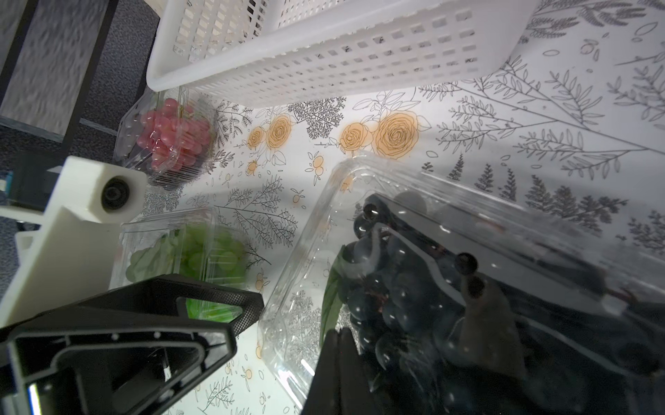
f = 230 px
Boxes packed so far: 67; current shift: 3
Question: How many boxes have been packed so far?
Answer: So far, 67 boxes have been packed.

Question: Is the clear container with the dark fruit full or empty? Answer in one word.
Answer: Full

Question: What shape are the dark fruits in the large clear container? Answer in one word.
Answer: Round

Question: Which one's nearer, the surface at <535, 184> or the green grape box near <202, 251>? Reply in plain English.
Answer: The surface at <535, 184> is closest.

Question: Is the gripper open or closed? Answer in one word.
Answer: Open

